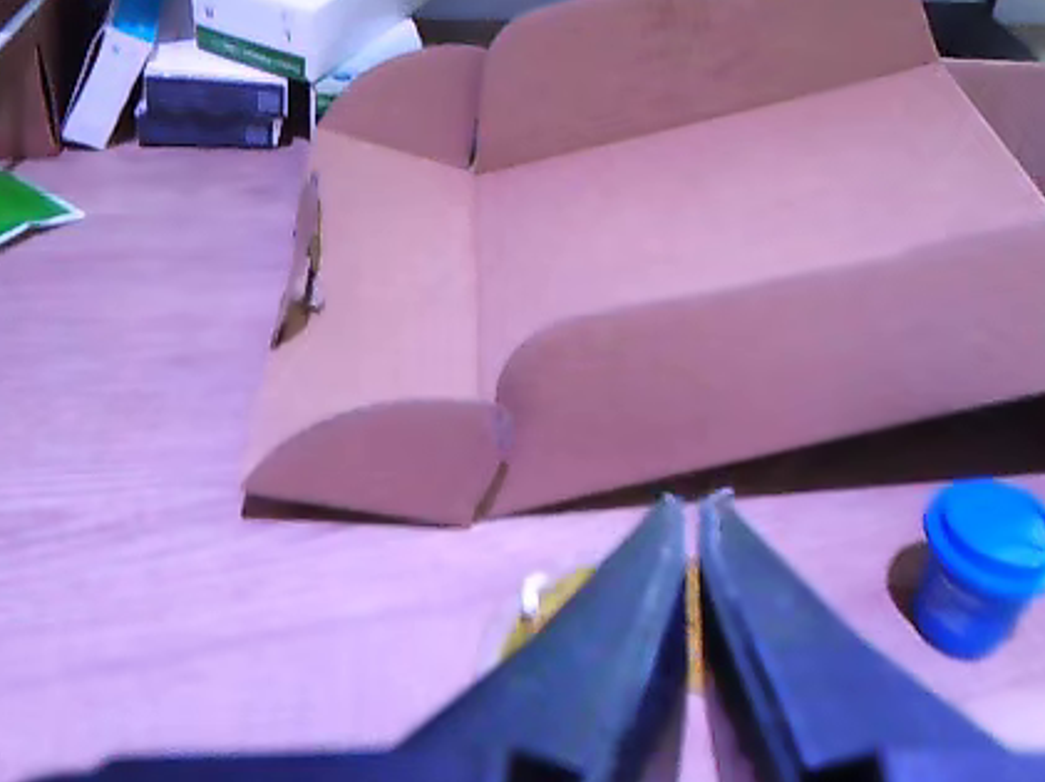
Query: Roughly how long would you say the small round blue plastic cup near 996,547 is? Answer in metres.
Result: 0.048 metres.
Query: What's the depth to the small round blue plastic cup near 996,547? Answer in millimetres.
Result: It's 283 millimetres away.
